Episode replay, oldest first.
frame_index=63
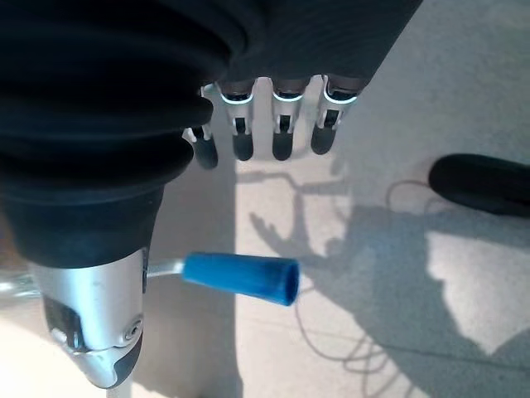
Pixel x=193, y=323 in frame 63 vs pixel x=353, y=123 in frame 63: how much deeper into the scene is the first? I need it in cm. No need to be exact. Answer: About 13 centimeters.
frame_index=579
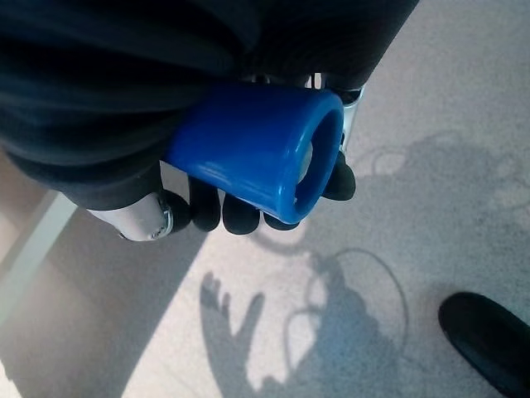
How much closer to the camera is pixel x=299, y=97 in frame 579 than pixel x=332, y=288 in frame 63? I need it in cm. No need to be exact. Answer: 38 centimeters.
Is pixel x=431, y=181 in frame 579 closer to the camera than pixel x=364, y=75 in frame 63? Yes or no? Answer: No.
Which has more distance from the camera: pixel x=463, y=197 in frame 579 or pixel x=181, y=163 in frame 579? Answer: Pixel x=463, y=197 in frame 579.
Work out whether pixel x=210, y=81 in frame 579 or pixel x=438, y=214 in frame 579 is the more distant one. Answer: Pixel x=438, y=214 in frame 579.
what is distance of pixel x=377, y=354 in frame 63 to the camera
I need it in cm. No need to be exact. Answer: About 41 centimeters.
